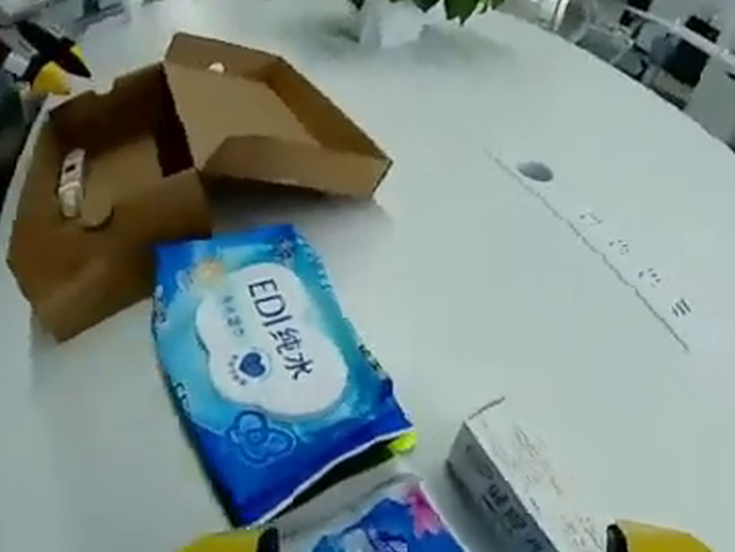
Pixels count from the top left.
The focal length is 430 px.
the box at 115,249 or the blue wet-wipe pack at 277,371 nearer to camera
blue wet-wipe pack

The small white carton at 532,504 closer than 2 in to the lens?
No.

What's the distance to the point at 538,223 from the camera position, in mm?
376

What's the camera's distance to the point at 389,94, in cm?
54.5

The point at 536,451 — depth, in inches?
6.8

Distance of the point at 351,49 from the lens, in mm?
679

